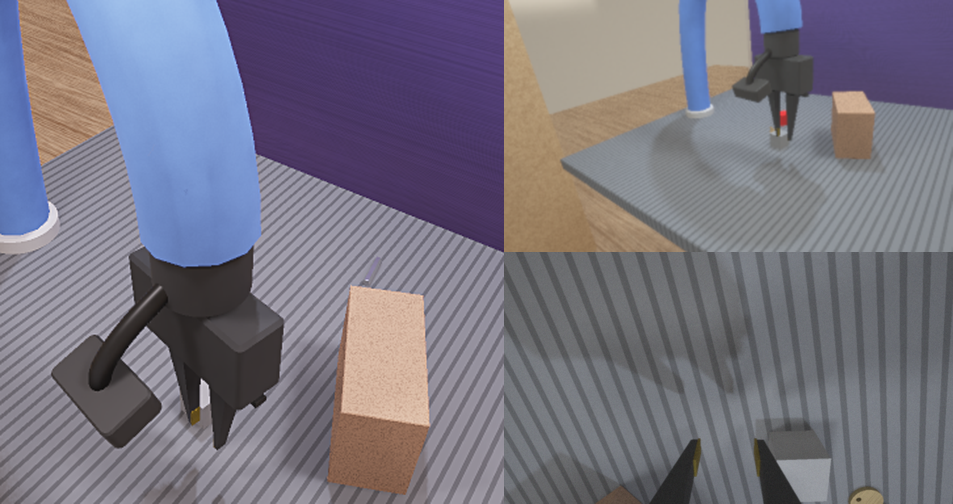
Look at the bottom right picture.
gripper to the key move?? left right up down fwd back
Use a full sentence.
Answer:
The fingertips will meet the key after a gripper-frame move of 103 millimetres to the right, 71 millimetres down and 41 millimetres forward.
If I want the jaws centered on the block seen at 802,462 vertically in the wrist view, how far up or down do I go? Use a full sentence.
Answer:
Viewed through the wrist-mounted camera, the block seen at 802,462 is displaced vertically from the gripper's boresight by 20 millimetres down.
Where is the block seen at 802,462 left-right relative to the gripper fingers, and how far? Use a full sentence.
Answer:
To line the gripper up with the block seen at 802,462, it needs to move 43 millimetres to the right.
